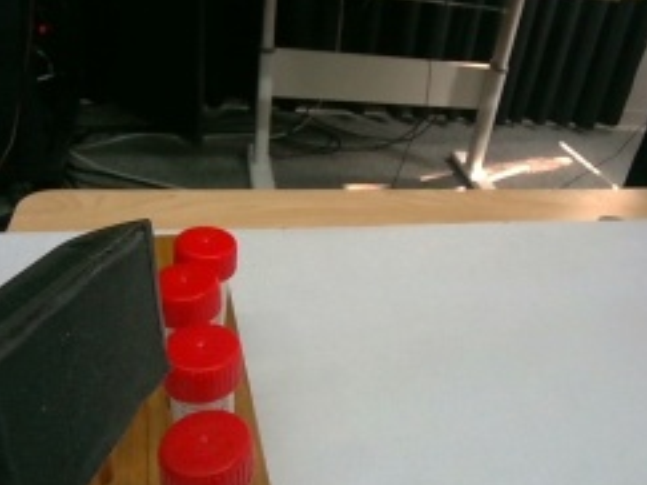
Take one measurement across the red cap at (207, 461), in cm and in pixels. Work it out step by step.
Real size ≈ 2.0 cm
Edge pixels: (161, 461), (251, 461)
Apparent size = 251 - 161 = 90 px
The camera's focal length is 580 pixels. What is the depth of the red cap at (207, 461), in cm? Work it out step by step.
Distance from the camera = focal length × real size / apparent size = 580 × 2.0 / 90 = 12.9 cm
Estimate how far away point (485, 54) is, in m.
2.302
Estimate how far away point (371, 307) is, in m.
0.390
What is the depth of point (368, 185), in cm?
187.1
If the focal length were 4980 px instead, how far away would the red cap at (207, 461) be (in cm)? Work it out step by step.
Distance from the camera = focal length × real size / apparent size = 4980 × 2.0 / 90 = 110.7 cm
